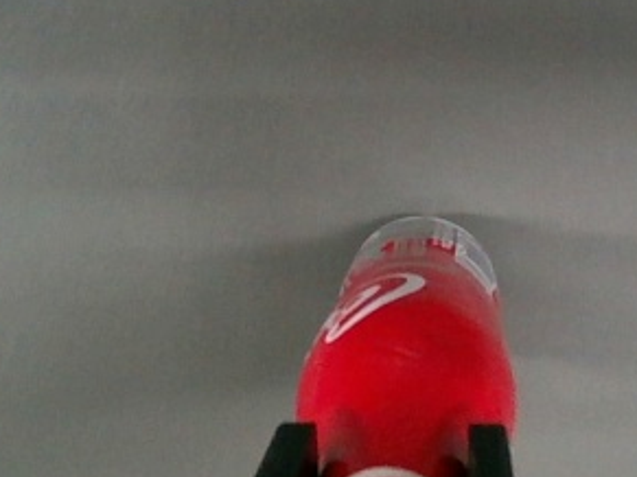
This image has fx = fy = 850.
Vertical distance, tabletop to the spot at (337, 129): 0.000 m
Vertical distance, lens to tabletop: 0.304 m
